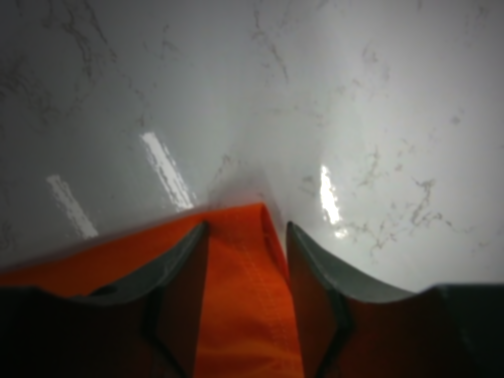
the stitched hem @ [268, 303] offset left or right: 1.2 centimetres to the right
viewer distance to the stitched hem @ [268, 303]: 17.0 centimetres
